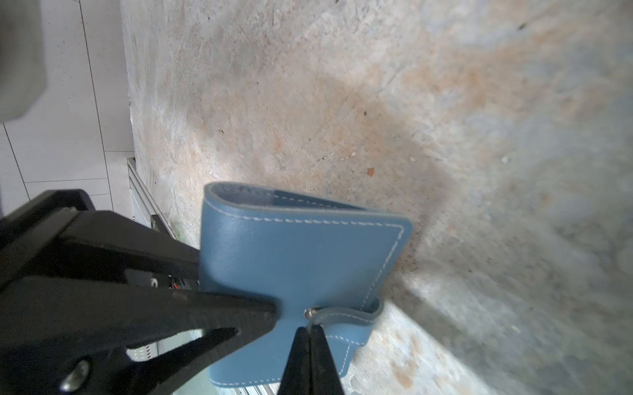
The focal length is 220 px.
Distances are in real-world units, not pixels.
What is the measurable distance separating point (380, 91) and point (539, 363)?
10.8cm

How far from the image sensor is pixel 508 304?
7.7cm

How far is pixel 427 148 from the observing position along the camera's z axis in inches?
3.39

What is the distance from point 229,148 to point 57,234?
0.130m

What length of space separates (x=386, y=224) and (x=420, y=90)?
0.050m

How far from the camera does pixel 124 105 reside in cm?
45.7

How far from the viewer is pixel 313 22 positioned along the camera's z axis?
0.112m

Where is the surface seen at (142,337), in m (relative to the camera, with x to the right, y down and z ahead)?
(-0.050, 0.036, 0.068)

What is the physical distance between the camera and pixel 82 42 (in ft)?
1.276

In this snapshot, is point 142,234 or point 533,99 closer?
point 533,99

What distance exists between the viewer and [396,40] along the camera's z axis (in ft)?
0.287

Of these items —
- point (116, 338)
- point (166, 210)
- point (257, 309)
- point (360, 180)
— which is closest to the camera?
point (116, 338)

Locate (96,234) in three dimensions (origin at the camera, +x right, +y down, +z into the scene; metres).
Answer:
(-0.078, 0.007, 0.083)

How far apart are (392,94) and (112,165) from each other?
2.035 feet

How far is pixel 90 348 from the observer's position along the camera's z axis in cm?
6.1

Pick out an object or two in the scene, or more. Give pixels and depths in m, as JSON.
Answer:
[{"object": "snap tab strap", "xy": [342, 316], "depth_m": 0.095}, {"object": "cover", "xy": [297, 252], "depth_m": 0.080}]

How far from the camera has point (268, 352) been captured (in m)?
0.107

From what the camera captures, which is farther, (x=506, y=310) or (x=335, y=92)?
(x=335, y=92)
